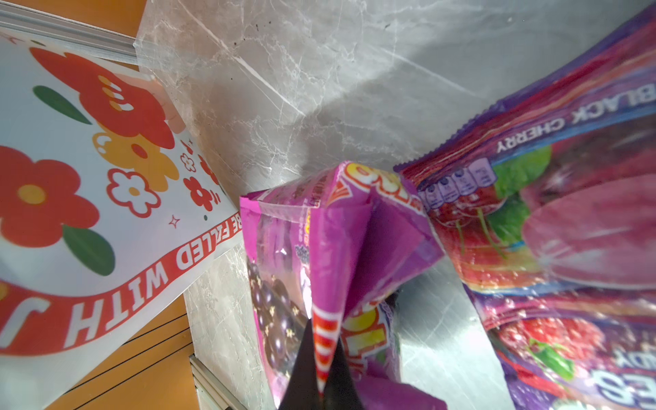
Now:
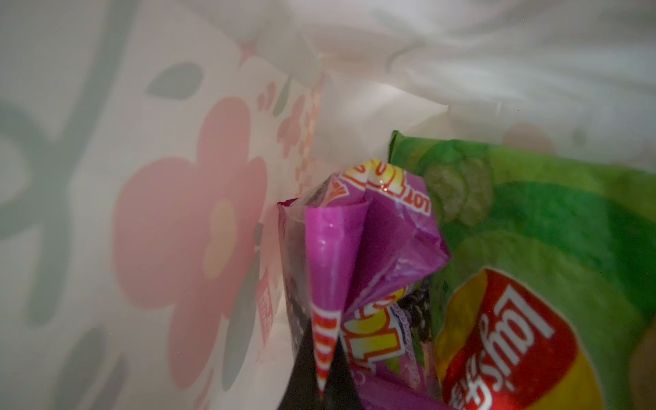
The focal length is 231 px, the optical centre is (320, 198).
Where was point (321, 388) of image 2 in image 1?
on the gripper
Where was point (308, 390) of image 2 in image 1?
on the gripper
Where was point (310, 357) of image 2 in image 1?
on the gripper
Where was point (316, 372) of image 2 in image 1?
on the gripper
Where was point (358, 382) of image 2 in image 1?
on the gripper
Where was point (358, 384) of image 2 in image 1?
on the gripper
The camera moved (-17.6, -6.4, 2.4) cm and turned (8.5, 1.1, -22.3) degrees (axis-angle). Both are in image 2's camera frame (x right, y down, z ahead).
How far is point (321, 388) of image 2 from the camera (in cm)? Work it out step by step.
In image 1: it moves with the camera, so can't triangulate
Depth ≈ 6.5 cm
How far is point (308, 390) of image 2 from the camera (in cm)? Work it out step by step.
In image 1: it moves with the camera, so can't triangulate
Depth ≈ 6.1 cm
